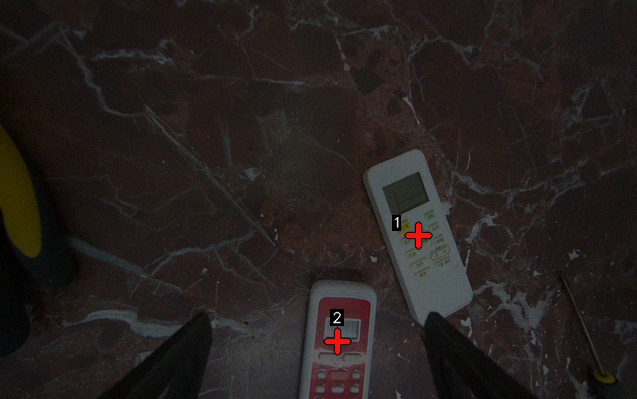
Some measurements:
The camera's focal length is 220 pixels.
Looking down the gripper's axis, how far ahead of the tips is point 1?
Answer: about 8.9 cm
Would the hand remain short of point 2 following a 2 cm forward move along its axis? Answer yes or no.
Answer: yes
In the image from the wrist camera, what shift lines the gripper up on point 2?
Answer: 1.7 cm right, 8.1 cm down
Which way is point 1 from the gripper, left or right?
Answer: right
